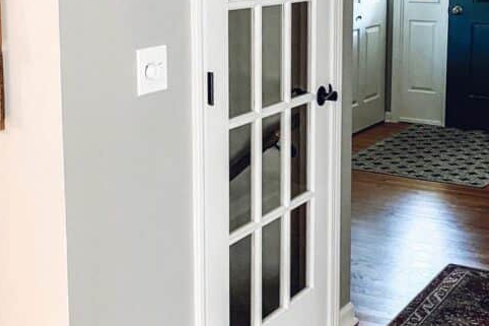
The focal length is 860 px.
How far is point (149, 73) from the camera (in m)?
2.104
